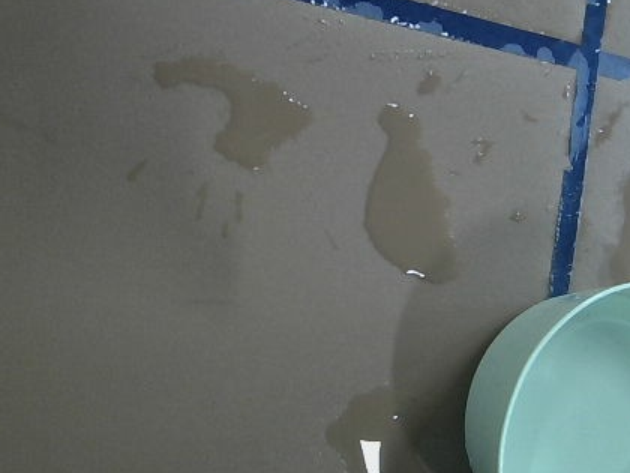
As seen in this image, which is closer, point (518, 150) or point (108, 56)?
point (108, 56)

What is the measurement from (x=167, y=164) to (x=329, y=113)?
0.195 ft

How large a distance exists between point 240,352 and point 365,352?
4.7 centimetres

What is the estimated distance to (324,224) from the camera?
0.826 feet

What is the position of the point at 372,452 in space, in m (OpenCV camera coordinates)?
(0.022, 0.082, 0.261)

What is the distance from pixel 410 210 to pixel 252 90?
72 mm

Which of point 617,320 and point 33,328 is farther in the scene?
point 617,320

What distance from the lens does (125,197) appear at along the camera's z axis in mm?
231

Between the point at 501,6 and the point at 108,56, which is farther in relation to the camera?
the point at 501,6

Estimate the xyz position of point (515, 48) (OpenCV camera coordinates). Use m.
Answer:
(0.079, -0.074, 0.271)

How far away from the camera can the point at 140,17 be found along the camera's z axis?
0.230 metres

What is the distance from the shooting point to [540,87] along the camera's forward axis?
0.903 ft

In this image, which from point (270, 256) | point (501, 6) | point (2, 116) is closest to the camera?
point (2, 116)

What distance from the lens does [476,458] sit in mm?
252

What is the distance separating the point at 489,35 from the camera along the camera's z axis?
0.877 ft

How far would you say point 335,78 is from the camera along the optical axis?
9.85 inches

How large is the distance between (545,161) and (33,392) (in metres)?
0.205

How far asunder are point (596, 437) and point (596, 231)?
8.5 cm

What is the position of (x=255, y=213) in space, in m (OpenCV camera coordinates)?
(-0.020, -0.008, 0.244)

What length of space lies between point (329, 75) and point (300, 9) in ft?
0.080

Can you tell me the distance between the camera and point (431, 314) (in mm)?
266

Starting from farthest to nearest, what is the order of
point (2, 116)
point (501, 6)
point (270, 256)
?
point (501, 6), point (270, 256), point (2, 116)

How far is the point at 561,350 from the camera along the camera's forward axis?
27.2 centimetres
